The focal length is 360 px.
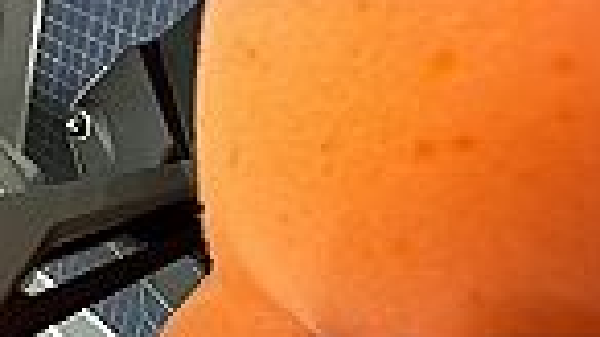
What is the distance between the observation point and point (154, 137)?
558mm

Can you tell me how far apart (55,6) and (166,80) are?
2.337ft

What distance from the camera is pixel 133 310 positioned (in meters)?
1.10

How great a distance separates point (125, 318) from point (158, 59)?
907 mm

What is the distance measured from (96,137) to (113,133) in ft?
0.13

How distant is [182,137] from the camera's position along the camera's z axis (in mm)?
566

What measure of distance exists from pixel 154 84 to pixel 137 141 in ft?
0.32

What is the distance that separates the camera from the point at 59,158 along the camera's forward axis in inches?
43.98

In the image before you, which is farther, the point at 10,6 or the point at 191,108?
the point at 10,6

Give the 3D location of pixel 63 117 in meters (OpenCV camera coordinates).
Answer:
(-0.707, -0.154, 1.061)

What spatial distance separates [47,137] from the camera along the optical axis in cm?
112.0

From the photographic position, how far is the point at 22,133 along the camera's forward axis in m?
1.15

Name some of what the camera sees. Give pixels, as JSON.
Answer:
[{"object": "orange-red sponge", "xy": [421, 166]}]

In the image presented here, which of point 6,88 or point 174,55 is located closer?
point 174,55

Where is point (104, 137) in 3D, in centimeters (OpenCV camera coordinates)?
(-33.3, -5.3, 60.7)

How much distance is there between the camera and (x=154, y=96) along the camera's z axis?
1.825ft

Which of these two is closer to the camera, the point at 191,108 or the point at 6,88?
the point at 191,108

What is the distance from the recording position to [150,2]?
0.89 meters
